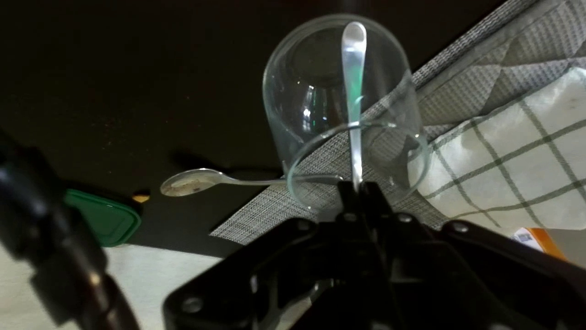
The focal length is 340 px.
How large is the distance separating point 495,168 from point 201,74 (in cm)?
24.2

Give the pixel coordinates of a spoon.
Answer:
(194, 181)

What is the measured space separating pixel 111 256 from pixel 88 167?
0.144 metres

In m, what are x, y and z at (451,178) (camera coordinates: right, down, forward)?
(0.135, 0.011, 0.292)

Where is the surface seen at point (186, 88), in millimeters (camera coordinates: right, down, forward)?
(-80, -57, 246)

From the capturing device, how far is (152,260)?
16.30 inches

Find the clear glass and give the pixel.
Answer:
[316, 110]

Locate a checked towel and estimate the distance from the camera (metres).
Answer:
[517,161], 0.264 metres

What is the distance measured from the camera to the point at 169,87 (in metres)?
0.244

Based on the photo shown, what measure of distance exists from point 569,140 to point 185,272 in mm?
414

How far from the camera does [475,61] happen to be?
23.9cm

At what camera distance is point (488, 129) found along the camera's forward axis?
0.267 metres

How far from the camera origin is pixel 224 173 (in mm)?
320

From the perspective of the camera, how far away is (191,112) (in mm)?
263

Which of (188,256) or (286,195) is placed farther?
(188,256)

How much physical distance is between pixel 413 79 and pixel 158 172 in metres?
0.235

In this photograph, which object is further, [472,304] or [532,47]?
[532,47]

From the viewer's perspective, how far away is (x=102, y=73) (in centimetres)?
23.1

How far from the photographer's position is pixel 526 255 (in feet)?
0.341

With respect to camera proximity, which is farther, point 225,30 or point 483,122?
point 483,122

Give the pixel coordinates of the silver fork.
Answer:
[354,78]
